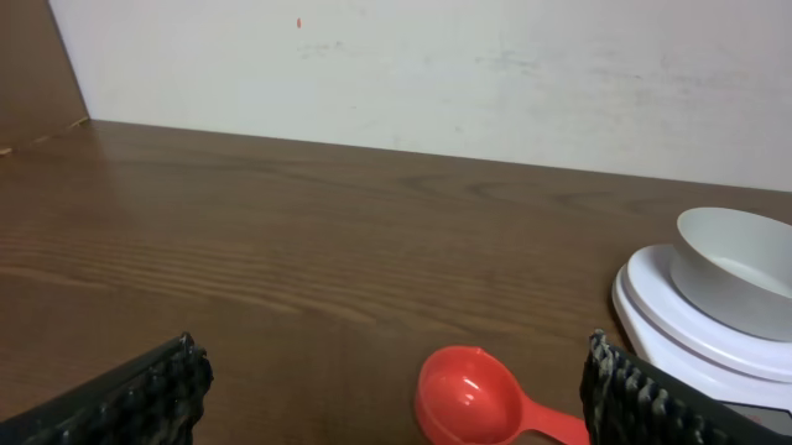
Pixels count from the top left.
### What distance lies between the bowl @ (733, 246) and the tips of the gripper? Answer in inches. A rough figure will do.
about 14 inches

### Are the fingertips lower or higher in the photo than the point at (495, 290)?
lower

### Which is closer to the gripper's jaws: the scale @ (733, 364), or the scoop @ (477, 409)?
the scoop

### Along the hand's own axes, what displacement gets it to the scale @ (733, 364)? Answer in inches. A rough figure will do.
right: 9 inches, down: 5 inches, forward: 5 inches

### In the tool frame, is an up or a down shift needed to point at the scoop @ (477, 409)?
down

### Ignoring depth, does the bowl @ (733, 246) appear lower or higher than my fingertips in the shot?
higher

